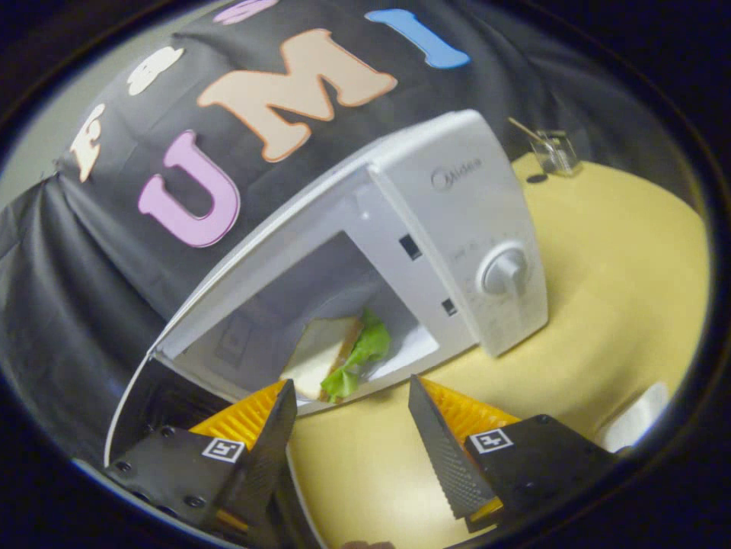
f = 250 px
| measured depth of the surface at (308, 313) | 44.1 cm |
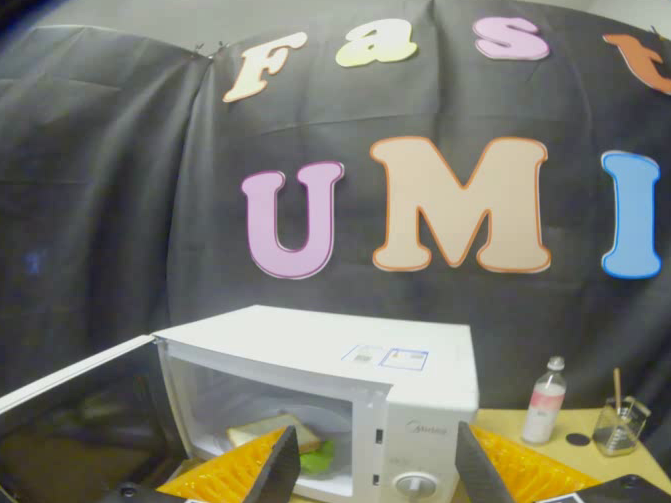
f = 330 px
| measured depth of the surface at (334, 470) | 34.1 cm |
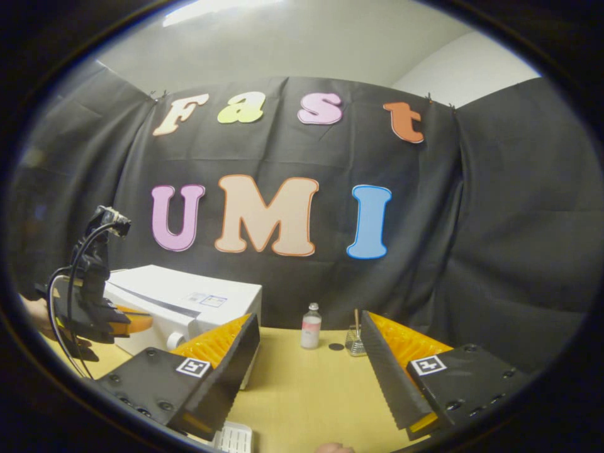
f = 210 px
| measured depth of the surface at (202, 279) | 54.1 cm |
